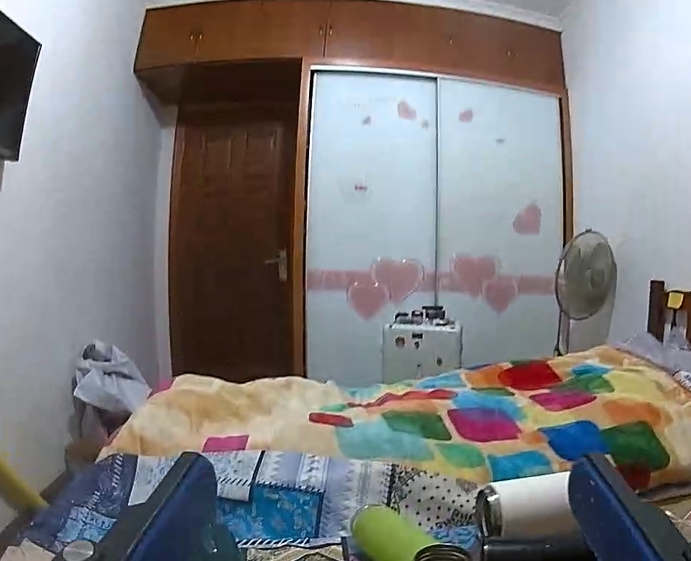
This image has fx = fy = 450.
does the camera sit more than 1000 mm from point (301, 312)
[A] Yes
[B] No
[A]
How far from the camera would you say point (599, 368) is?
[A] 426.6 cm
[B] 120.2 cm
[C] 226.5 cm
[B]
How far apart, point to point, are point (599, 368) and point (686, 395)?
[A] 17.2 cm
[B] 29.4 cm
[B]
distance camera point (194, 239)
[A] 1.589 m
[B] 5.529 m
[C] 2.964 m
[C]
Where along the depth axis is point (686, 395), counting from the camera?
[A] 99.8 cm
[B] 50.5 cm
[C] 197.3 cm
[A]
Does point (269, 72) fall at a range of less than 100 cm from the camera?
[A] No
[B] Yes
[A]
